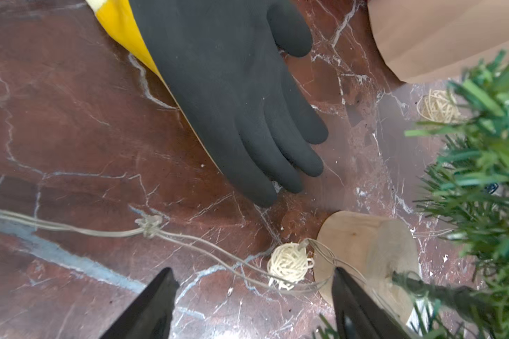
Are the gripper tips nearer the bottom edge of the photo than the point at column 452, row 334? No.
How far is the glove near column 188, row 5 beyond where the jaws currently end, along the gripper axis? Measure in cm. The glove near column 188, row 5: 9.0 centimeters.
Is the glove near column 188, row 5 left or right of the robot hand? It's left for the glove near column 188, row 5.
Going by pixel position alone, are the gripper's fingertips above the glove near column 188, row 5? No.
